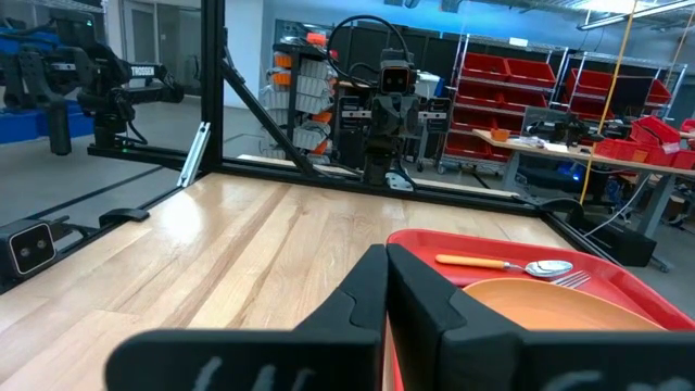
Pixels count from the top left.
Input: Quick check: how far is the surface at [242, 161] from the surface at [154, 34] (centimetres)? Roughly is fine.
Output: 474
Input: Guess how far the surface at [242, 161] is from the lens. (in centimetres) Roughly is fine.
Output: 80
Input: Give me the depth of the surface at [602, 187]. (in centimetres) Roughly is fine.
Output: 335
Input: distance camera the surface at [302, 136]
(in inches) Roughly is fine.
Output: 110
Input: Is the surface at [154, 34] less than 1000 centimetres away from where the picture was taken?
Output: Yes
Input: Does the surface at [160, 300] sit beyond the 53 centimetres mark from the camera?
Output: No
